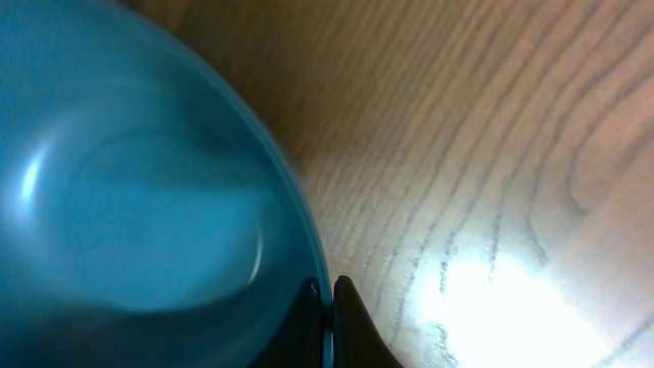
Any idea how far the spot at (190,226) is from the spot at (603,95)?
Options: 6.7 inches | 3.7 inches | 2.0 inches | 1.1 inches
Answer:
6.7 inches
From the camera, how far is the spot at (603,95)?
Options: 1.4 inches | 2.6 inches | 4.8 inches | 0.8 inches
Answer:
4.8 inches
For this image, determine the depth of the spot at (293,96).
Options: 5.1 inches | 2.6 inches | 1.3 inches
Answer:
5.1 inches
From the camera, how far is the spot at (190,226)?
Options: 3.5 inches | 8.9 inches | 5.5 inches | 14.2 inches
Answer:
5.5 inches
Based on this photo, what's the distance between the spot at (167,301) and the spot at (546,320)?
Options: 2.5 inches | 4.1 inches | 10.5 inches | 6.5 inches
Answer:
6.5 inches
How far would I have to move to get from the spot at (293,96) to the spot at (373,272) in a straight line?
Options: 0.8 inches | 0.4 inches | 1.6 inches | 3.2 inches
Answer:
3.2 inches
What depth does the camera see the spot at (546,320) at?
Options: 5.6 inches | 11.6 inches
Answer:
5.6 inches
